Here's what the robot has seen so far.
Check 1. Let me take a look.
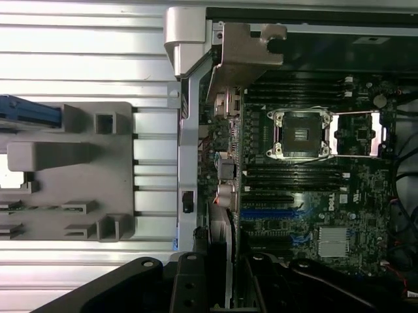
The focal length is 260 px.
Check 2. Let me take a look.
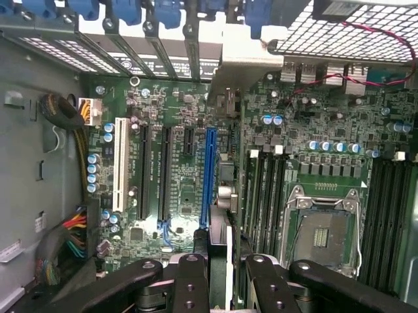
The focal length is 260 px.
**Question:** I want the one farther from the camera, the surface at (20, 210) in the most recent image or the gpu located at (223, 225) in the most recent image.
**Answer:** surface at (20, 210) in the most recent image

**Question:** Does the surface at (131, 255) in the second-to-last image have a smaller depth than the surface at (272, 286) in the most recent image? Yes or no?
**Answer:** no

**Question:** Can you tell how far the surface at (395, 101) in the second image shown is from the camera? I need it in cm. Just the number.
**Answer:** 24.5

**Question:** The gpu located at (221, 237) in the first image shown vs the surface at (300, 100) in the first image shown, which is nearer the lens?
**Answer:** gpu located at (221, 237) in the first image shown

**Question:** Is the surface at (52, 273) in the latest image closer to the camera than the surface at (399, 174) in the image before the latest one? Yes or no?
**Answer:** yes

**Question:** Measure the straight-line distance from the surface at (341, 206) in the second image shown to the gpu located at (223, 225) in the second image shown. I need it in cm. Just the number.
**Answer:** 17.0

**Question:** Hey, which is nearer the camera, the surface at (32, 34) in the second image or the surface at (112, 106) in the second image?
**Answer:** surface at (32, 34) in the second image

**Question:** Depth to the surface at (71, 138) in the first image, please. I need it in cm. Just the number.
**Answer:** 38.1

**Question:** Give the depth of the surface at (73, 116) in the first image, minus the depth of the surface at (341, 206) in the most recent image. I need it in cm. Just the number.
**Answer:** 11.1

